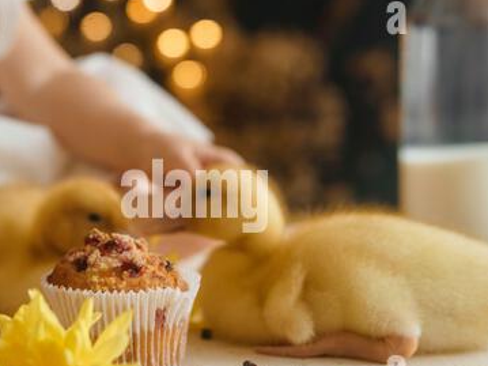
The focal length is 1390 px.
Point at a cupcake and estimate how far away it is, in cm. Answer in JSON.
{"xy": [125, 291], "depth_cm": 61.3}
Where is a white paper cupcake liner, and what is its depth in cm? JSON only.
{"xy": [146, 325], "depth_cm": 62.1}
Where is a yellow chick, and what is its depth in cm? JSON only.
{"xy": [26, 237], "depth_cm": 72.6}
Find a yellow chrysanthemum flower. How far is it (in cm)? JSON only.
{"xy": [48, 359], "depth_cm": 54.5}
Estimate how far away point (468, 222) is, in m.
0.953
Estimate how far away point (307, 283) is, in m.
0.651
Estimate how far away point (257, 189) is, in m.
0.667
